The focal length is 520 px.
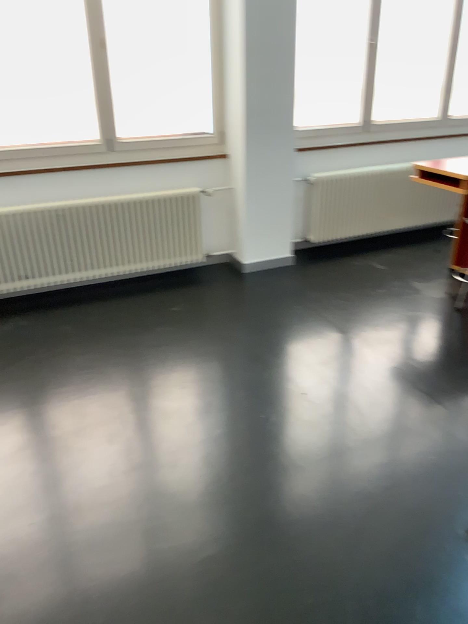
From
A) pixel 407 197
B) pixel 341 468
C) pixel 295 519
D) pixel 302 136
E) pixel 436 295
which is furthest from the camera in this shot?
pixel 407 197

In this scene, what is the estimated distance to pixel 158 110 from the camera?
3.96m

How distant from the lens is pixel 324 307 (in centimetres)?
365

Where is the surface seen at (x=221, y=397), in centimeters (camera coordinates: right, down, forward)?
(-6, 48, 268)

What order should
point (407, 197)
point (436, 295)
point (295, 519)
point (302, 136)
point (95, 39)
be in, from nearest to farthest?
point (295, 519), point (95, 39), point (436, 295), point (302, 136), point (407, 197)

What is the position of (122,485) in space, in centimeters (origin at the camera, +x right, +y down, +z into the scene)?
(-45, 73, 211)

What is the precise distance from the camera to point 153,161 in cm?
398

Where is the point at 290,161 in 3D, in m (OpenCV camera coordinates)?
(0.47, -1.20, 4.30)

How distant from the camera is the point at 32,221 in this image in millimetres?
3645

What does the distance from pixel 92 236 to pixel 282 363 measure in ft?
5.92

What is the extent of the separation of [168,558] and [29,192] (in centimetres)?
279

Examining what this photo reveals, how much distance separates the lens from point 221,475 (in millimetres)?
2162

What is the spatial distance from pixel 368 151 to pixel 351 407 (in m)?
2.91

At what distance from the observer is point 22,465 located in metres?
2.23

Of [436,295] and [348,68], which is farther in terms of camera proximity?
[348,68]

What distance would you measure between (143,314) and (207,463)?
1.58m

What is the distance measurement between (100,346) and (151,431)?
0.94 metres

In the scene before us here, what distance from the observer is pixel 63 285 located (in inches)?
154

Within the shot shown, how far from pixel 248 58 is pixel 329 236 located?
168cm

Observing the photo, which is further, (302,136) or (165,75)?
(302,136)

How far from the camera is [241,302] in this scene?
3752 mm

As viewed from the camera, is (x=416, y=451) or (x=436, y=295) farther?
(x=436, y=295)

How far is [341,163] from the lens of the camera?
4.63 meters
